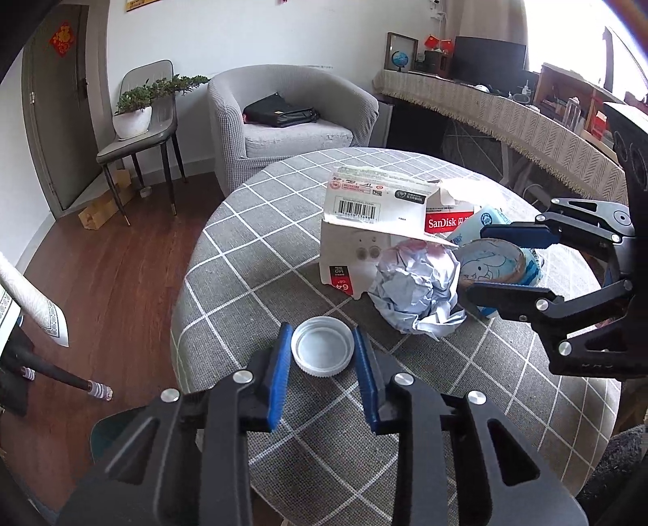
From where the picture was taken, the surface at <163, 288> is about 77.0 centimeters away.
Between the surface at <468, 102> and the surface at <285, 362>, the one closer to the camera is the surface at <285, 362>.
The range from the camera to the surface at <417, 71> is 120.2 centimeters.
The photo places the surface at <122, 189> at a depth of 111.5 centimeters.
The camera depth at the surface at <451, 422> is 6.1 centimeters.
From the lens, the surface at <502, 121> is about 63.2 centimeters away.
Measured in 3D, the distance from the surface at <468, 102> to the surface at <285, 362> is 118.7 centimeters.
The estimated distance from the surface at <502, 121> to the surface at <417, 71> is 96.8 centimeters.
